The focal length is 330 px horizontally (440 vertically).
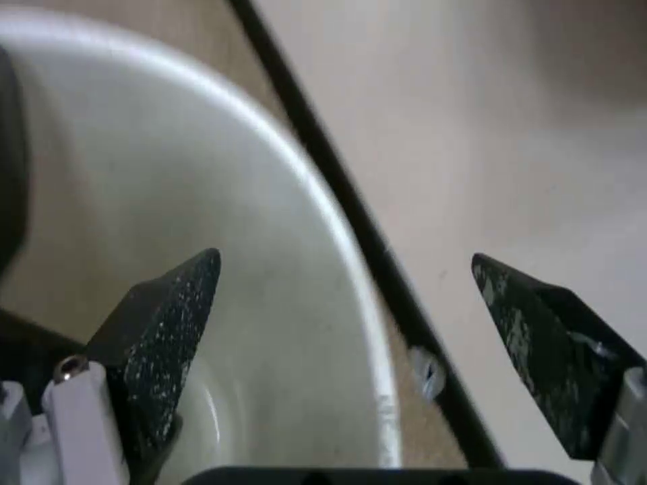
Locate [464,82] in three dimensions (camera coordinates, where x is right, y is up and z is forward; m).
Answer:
(0.164, 0.141, 0.381)

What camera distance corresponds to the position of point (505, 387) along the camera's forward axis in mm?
445

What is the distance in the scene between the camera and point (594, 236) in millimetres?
330

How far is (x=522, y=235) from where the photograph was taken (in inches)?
14.89

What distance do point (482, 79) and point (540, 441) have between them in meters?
0.36

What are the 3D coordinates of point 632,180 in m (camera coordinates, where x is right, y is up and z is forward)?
(0.283, 0.044, 0.298)

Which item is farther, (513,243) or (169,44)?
(169,44)

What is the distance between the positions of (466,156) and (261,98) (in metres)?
0.37

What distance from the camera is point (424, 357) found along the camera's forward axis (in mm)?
509

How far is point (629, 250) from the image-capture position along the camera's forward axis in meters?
0.31

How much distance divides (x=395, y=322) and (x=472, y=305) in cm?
13.3

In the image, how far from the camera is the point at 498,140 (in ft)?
1.22

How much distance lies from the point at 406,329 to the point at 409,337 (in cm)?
1.1

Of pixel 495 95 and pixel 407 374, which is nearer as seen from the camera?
pixel 495 95

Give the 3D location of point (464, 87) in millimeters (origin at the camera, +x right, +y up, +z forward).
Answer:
(164, 137, 382)

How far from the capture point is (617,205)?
0.31 meters

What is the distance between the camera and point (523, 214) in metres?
0.37

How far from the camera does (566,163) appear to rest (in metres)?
0.33

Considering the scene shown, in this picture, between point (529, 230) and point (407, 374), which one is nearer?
point (529, 230)

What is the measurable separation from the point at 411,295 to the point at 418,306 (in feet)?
0.05

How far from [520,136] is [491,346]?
212mm
